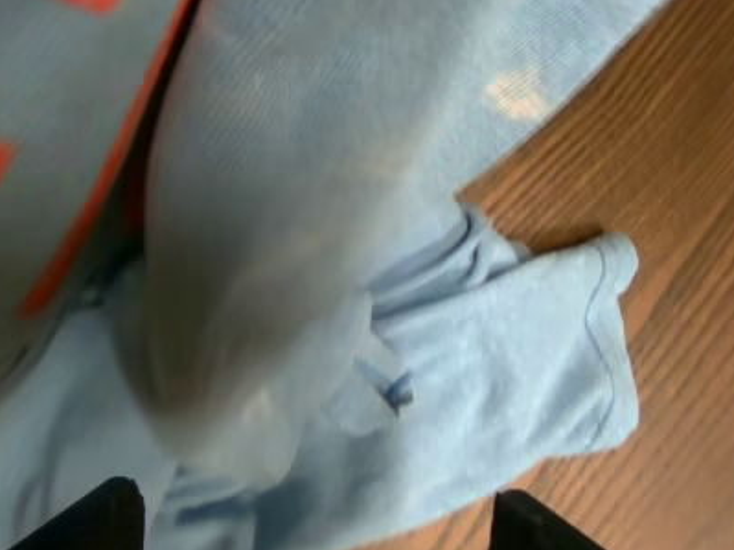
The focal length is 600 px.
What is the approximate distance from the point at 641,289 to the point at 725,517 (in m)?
0.12

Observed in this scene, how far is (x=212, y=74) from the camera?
0.15m

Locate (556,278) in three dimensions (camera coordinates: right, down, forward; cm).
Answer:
(7.2, 0.2, 23.5)

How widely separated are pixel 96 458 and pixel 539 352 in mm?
171

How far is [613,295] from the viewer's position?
0.24 metres

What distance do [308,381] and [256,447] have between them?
30 mm

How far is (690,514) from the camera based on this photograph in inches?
10.90

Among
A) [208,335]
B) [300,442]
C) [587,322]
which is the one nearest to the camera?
[208,335]

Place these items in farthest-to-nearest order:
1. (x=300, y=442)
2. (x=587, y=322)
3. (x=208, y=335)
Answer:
1. (x=587, y=322)
2. (x=300, y=442)
3. (x=208, y=335)

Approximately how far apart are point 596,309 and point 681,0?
118mm

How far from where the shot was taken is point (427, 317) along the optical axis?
0.23 metres

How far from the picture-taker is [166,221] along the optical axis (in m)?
0.17

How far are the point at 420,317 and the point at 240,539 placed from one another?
0.11m

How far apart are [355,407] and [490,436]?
5.9cm

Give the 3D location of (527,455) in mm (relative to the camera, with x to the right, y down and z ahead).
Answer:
(65, 74, 248)

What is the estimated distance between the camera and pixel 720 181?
249 mm

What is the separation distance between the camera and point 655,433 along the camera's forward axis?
0.27m

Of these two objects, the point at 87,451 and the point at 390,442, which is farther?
the point at 390,442

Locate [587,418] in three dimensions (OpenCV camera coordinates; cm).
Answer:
(9.0, 5.9, 25.0)

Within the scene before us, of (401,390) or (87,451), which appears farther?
(401,390)

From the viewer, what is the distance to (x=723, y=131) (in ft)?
0.80

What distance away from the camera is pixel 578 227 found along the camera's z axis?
0.24 m

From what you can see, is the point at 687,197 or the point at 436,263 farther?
the point at 687,197
